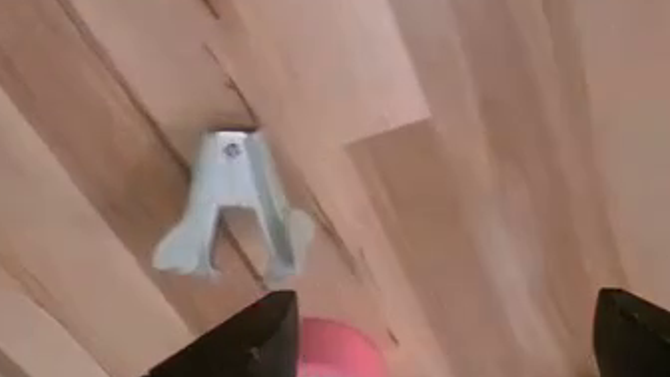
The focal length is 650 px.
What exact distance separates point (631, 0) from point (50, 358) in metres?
0.289

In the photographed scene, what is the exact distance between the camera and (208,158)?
227 mm

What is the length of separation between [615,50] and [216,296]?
18.6 centimetres

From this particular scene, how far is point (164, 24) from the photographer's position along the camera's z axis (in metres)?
0.213

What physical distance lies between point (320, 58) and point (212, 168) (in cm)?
5.3

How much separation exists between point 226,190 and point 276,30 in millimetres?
58

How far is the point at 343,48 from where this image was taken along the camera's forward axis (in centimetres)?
21.2

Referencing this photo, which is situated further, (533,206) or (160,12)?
(533,206)

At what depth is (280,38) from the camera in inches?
8.35

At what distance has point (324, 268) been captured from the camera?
0.883 feet

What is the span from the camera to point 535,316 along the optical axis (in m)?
0.277

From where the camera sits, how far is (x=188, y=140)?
23.7 cm

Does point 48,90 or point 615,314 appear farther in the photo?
point 48,90

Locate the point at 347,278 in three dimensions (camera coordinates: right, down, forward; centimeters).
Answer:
(0.6, 3.8, 27.1)

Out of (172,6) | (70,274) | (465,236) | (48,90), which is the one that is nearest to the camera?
(172,6)

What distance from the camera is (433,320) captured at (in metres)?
0.282

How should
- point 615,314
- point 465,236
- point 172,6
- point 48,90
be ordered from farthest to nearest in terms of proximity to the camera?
point 465,236 → point 48,90 → point 172,6 → point 615,314

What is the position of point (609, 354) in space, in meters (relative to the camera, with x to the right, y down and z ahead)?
(0.043, 0.026, 0.096)

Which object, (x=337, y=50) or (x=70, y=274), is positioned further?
(x=70, y=274)

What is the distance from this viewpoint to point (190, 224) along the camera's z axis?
9.13 inches

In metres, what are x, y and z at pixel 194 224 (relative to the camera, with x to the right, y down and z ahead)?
(-0.049, 0.013, 0.232)

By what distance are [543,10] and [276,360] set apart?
154 mm
